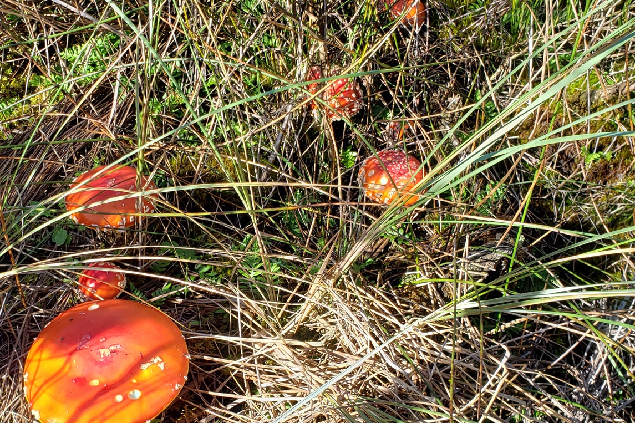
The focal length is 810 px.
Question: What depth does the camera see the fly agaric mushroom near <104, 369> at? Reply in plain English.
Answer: From the lens, the fly agaric mushroom near <104, 369> is about 691 millimetres away.

